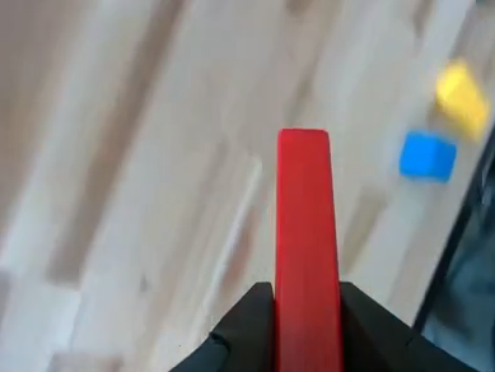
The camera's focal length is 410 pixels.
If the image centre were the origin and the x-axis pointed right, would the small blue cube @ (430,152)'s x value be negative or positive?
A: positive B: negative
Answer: A
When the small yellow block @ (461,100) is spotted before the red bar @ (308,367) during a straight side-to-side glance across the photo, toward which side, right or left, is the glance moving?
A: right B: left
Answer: B
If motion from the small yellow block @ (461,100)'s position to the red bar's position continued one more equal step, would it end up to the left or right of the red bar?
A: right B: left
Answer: B
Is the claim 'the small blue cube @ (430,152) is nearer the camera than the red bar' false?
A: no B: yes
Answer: B
